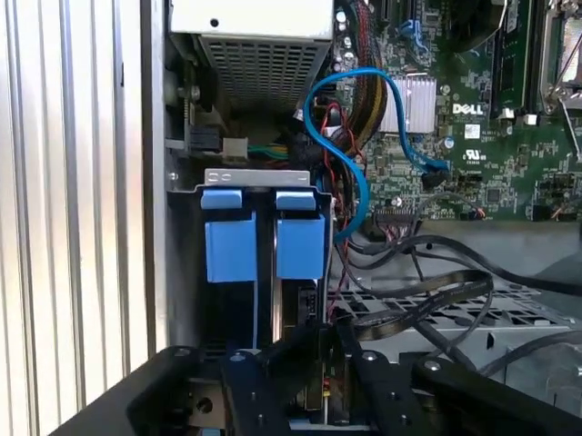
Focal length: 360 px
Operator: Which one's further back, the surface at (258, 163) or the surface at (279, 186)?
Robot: The surface at (258, 163).
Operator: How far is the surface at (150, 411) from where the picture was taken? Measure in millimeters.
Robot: Approx. 89 mm.
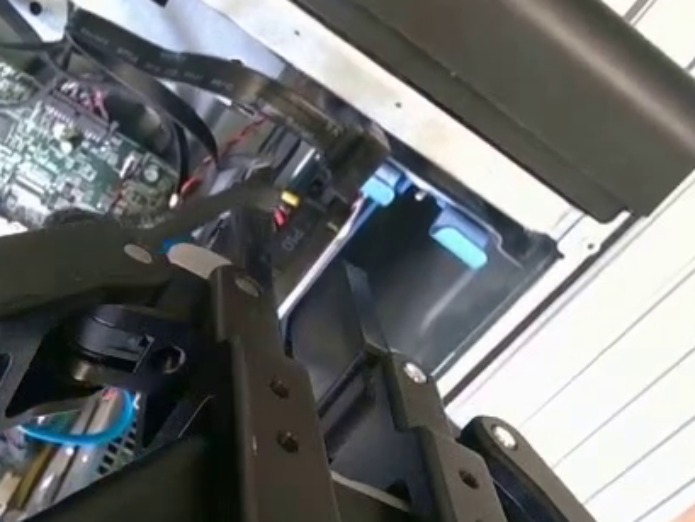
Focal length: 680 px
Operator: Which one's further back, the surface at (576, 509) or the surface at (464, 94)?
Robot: The surface at (464, 94).
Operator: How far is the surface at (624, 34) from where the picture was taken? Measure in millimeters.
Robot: Approx. 162 mm.
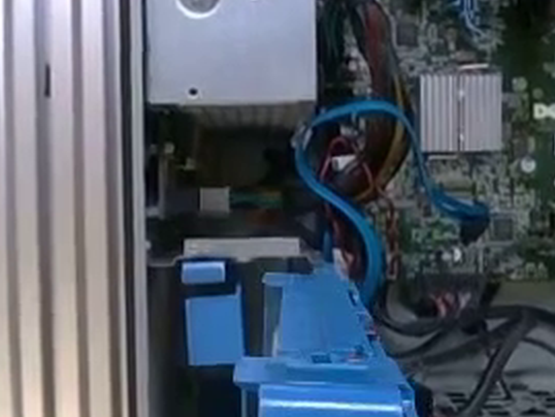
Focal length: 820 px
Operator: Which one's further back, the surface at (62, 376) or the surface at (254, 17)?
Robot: The surface at (62, 376).
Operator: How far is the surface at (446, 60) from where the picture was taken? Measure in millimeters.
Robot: Approx. 445 mm.
